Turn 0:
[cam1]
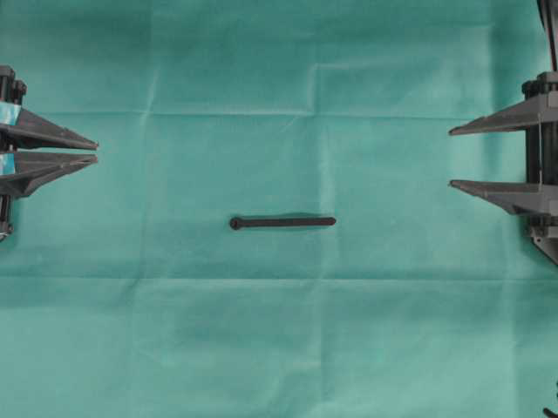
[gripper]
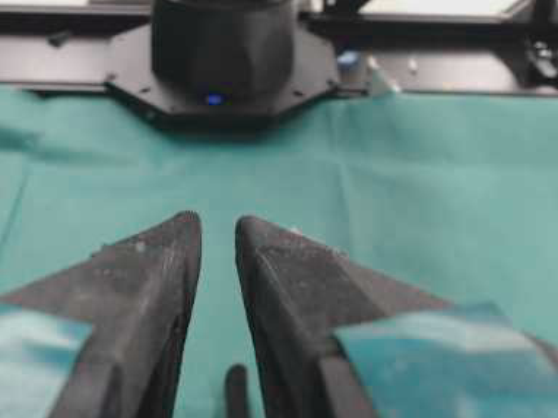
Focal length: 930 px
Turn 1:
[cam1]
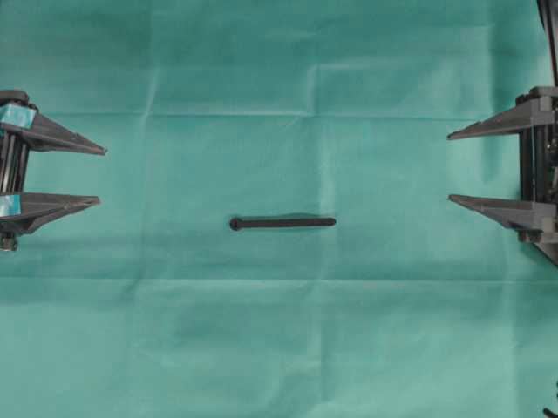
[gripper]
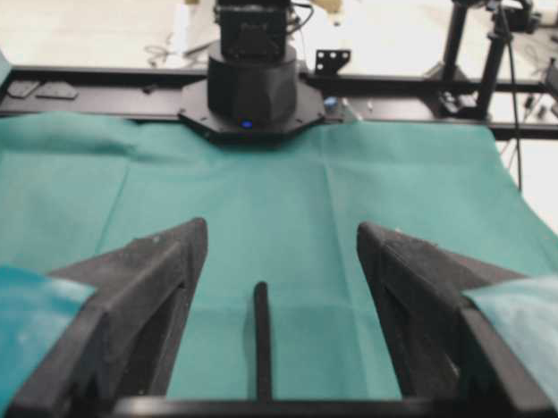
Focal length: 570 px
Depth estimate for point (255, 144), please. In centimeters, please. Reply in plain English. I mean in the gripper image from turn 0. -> It's 73.0cm away.
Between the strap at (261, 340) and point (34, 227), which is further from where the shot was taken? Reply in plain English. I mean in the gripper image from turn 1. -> Probably point (34, 227).
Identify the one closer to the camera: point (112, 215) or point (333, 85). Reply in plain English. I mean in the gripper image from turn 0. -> Pretty sure it's point (112, 215).
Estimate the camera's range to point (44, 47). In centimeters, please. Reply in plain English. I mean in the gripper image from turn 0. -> That's 87.1cm.
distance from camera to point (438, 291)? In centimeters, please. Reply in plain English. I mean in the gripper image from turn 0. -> Around 58.7cm.
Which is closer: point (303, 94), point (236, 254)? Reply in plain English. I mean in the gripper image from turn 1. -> The closer one is point (236, 254).
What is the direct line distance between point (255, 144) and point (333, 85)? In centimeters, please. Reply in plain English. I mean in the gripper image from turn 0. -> Just about 10.1cm.
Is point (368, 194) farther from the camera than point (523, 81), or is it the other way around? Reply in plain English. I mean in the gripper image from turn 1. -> Point (523, 81).
